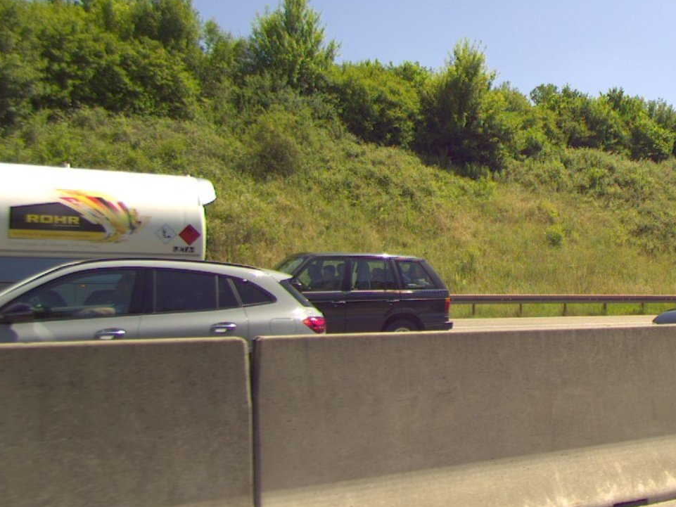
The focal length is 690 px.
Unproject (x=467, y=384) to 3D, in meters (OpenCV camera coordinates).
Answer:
(0.78, 0.76, 4.12)

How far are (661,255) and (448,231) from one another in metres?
12.3

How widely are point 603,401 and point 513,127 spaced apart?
4074 cm

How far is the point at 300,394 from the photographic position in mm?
3769

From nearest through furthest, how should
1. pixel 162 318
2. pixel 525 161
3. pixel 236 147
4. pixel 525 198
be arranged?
1. pixel 162 318
2. pixel 236 147
3. pixel 525 198
4. pixel 525 161

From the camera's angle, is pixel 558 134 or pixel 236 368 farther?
pixel 558 134

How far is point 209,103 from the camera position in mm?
36317

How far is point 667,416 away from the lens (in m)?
4.60

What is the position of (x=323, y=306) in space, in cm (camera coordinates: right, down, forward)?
(-13, 51, 709)

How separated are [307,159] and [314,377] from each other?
30.2m

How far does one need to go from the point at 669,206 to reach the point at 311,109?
2061 centimetres

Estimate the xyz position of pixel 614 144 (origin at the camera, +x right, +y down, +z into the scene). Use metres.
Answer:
(19.11, -7.36, 45.85)

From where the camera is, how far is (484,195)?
114 feet

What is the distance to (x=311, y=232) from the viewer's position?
28023mm

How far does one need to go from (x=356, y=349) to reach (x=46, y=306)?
330 cm

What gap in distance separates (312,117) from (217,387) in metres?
34.7

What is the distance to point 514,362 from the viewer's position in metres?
4.25

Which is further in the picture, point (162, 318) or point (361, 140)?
point (361, 140)

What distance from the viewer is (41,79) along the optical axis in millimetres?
32058

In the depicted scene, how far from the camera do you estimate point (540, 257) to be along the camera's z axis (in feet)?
98.1

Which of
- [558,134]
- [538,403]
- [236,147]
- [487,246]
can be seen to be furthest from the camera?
[558,134]

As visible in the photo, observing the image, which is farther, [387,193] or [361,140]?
[361,140]

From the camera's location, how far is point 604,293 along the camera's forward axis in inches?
1001
